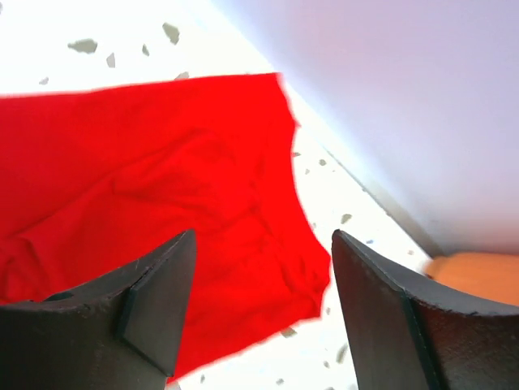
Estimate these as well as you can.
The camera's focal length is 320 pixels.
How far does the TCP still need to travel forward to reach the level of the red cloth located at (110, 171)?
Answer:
9.0 centimeters.
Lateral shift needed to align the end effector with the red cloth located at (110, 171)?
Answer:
Left 11.7 centimeters.
